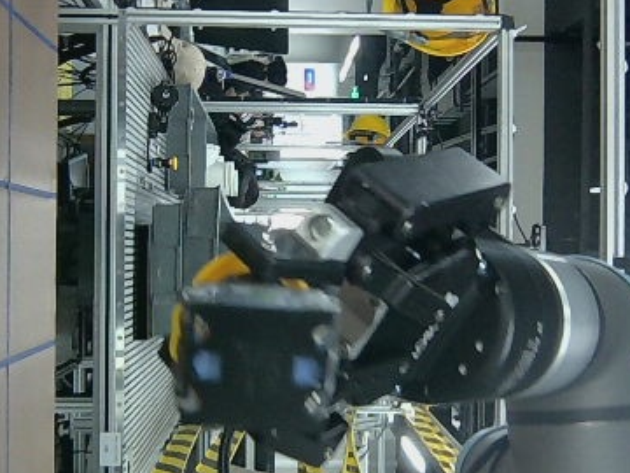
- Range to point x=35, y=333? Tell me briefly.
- Point x=35, y=333 sits 121.6cm from the camera.
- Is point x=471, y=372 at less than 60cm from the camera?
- Yes
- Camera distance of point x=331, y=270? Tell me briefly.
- Looking through the camera, point x=331, y=270 is about 33.6cm away.
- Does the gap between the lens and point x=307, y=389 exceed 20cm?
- Yes
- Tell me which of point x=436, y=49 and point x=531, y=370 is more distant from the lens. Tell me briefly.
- Comparing point x=436, y=49 with point x=531, y=370, the object at greater depth is point x=436, y=49.
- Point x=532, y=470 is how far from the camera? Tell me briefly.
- From the viewpoint of this photo, point x=532, y=470 is 44.9cm away.
